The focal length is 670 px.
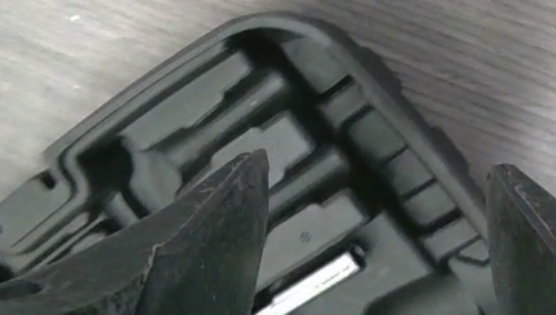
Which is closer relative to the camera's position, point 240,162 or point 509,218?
point 509,218

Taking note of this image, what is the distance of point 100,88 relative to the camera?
0.828 feet

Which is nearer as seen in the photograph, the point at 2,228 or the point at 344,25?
the point at 344,25

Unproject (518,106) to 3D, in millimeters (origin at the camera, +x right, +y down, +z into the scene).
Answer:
(75, -16, 199)

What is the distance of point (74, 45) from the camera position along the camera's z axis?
0.818ft

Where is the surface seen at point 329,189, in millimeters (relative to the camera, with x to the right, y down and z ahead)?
(16, 10, 208)

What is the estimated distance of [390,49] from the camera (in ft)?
0.680

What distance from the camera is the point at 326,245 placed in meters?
0.212

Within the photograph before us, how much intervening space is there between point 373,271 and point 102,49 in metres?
0.123

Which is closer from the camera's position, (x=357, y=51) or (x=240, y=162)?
(x=240, y=162)

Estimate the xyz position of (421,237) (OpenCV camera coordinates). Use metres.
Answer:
(0.047, 0.026, 0.214)

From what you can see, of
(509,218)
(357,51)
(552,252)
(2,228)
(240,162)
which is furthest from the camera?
(2,228)

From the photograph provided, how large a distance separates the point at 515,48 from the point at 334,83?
5.7 centimetres

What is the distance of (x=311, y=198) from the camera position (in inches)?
8.29

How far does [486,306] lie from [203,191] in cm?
13.1

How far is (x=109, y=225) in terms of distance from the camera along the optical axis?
0.245m

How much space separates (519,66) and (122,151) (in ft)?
0.445

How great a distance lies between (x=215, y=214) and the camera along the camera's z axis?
10.9cm

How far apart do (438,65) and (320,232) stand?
64 mm

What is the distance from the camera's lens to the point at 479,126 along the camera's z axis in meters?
0.206

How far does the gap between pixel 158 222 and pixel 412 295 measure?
13.2cm

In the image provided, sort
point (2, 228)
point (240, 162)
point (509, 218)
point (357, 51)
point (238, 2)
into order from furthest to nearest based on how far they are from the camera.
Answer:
point (2, 228) → point (238, 2) → point (357, 51) → point (240, 162) → point (509, 218)

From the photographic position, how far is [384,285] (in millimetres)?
218
